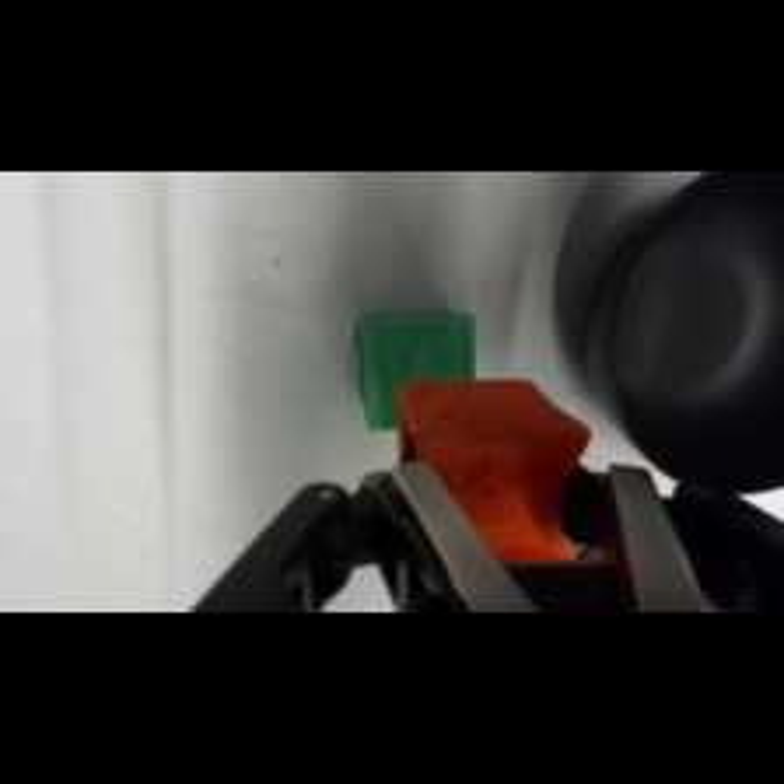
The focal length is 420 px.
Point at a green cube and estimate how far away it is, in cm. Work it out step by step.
Position in the image: (414, 358)
Opposite edges: (358, 369), (474, 369)
Apparent size = 474 - 358 = 116 px
Physical size ≈ 5.7 cm
Depth = focal length * physical size / apparent size = 420 * 5.7 / 116 = 20.6 cm
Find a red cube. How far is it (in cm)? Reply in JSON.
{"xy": [488, 460], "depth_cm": 12.6}
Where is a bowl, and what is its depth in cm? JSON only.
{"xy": [673, 323], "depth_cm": 27.0}
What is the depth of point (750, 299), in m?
0.27
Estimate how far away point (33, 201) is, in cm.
22.1
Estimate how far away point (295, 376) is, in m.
0.25
